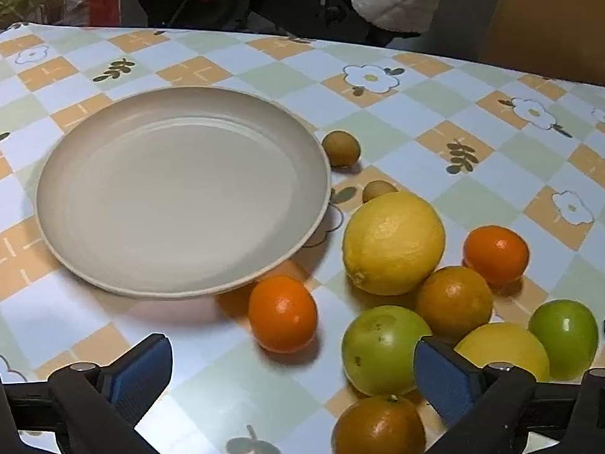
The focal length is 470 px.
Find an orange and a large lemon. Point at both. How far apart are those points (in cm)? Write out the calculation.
Orange: at (280, 305), depth ≈ 23.0 cm
Large lemon: at (394, 237), depth ≈ 24.6 cm
Difference in the image plane ≈ 6.9 cm
Depth difference = 24.6 − 23.0 = 1.6 cm
Total distance = √(difference in the image plane² + depth difference²) = √(6.9² + 1.6²) = 7.1 cm
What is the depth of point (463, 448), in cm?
6.7
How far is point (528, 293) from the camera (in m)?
0.282
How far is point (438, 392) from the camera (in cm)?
12.7
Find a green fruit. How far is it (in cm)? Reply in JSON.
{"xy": [380, 338], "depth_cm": 21.1}
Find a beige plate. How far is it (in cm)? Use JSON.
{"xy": [180, 192], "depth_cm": 30.8}
